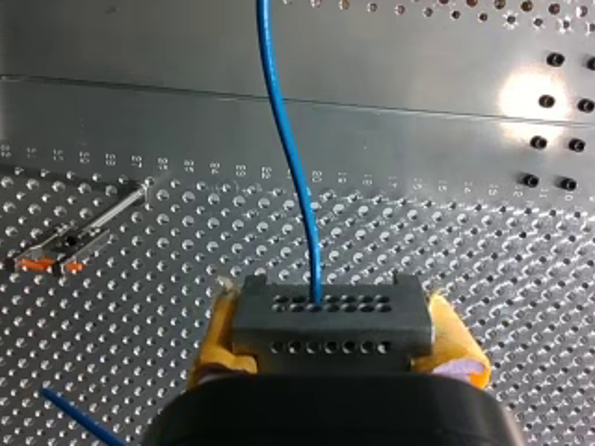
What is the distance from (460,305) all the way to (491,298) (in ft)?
0.088

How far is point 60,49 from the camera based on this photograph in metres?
0.420

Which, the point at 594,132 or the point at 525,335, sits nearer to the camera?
the point at 594,132

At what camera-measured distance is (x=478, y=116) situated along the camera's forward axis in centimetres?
42.5

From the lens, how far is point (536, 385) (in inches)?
19.15

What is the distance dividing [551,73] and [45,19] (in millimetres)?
369

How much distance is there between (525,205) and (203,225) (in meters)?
0.258

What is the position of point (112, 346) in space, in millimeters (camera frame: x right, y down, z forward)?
(-159, 107, 490)

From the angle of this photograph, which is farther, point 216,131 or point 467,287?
point 467,287

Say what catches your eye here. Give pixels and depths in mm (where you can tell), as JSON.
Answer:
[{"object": "blue cable", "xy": [290, 158]}, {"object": "orange-marked clip", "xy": [66, 251], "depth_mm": 309}, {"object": "grey connector block", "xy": [331, 314]}]

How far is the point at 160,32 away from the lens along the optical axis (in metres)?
0.414

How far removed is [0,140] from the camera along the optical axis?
1.445ft

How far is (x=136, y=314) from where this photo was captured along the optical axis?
18.84 inches

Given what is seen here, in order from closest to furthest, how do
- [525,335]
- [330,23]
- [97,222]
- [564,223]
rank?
1. [97,222]
2. [330,23]
3. [564,223]
4. [525,335]

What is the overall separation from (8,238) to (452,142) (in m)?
0.361

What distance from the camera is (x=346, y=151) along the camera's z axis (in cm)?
43.3

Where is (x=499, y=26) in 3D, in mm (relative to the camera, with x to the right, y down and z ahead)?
(146, -142, 404)

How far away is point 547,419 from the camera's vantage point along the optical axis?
1.627 feet
